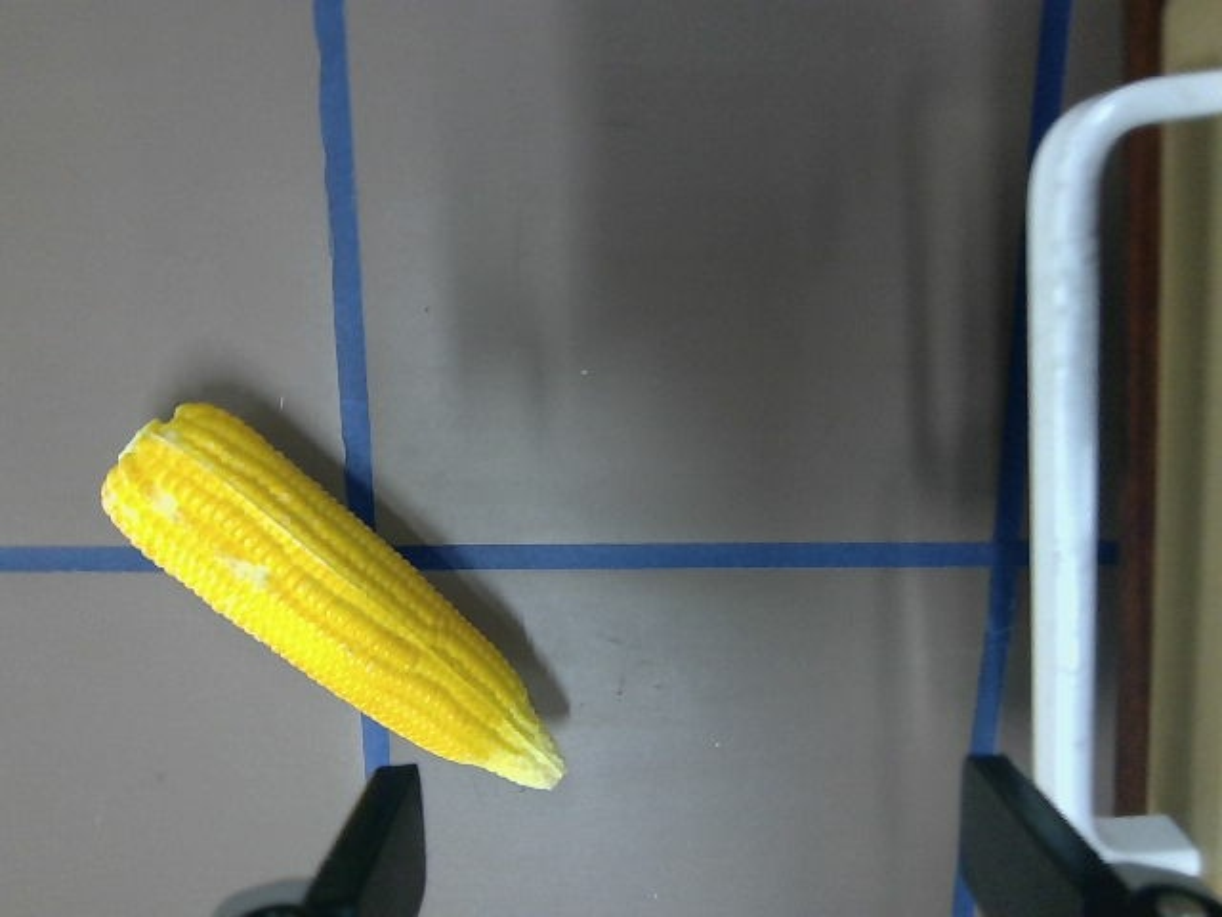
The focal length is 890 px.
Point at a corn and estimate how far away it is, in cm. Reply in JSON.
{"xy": [201, 495], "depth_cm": 27.3}
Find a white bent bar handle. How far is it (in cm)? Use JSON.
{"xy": [1062, 205], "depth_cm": 16.5}
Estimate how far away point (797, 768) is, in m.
0.360
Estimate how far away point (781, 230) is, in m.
0.309
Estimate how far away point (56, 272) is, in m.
0.299
